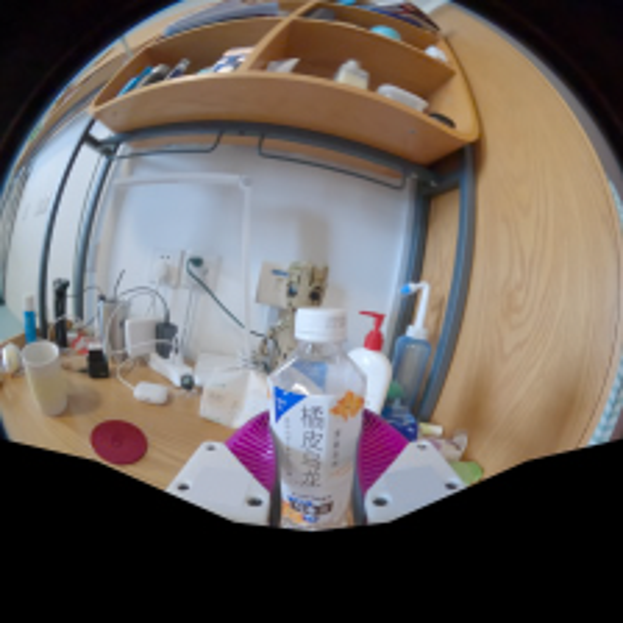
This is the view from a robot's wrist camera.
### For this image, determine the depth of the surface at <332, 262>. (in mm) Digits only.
533

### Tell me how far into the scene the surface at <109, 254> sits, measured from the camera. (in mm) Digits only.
445

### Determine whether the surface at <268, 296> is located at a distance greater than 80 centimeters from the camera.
No

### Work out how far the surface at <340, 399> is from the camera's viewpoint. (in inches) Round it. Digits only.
4

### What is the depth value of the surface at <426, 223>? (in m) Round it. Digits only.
0.50

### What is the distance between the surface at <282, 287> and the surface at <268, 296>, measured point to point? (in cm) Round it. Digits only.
3

